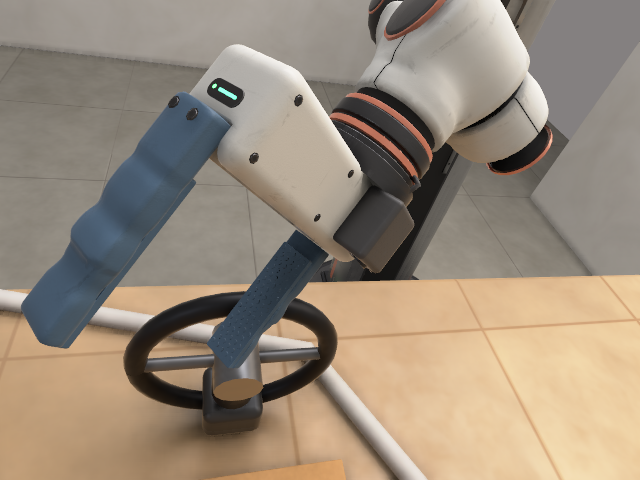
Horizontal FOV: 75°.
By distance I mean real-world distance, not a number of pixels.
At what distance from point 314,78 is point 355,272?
6.886ft

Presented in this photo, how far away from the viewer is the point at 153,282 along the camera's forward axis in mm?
1481

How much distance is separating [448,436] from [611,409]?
0.687 feet

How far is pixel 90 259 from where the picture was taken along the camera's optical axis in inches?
5.47

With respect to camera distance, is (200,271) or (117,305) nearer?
(117,305)

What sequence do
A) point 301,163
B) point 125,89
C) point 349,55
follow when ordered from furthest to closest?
1. point 349,55
2. point 125,89
3. point 301,163

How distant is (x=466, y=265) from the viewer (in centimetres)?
188.0

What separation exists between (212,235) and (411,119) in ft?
5.114

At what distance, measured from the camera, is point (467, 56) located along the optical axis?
0.696ft

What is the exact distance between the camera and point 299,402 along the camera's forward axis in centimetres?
40.2

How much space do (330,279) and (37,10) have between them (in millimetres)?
2359

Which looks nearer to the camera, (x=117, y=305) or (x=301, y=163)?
(x=301, y=163)

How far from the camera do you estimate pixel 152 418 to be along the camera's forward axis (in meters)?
0.366

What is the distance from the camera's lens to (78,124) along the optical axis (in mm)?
2035

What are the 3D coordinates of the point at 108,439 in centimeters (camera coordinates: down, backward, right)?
(16.5, -34.7, -17.5)

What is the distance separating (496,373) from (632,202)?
1.810 meters

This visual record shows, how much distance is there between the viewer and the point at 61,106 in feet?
6.925

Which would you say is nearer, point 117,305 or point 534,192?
point 117,305

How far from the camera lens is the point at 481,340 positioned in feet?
1.642

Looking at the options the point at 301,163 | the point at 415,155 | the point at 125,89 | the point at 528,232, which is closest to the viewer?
the point at 301,163

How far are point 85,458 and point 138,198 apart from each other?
0.299 metres

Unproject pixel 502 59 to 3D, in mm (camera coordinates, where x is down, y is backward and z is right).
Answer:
(-94, -219, 95)

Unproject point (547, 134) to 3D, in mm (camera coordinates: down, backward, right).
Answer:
(-70, -277, 150)
